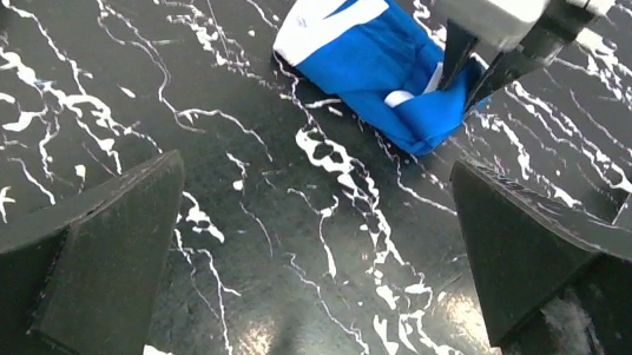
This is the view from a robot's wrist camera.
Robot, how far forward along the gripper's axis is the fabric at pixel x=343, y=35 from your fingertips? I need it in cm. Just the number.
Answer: 17.4
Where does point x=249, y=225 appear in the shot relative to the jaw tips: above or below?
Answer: Below
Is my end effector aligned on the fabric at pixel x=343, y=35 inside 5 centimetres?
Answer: No
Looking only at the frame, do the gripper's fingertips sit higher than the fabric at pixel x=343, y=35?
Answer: No
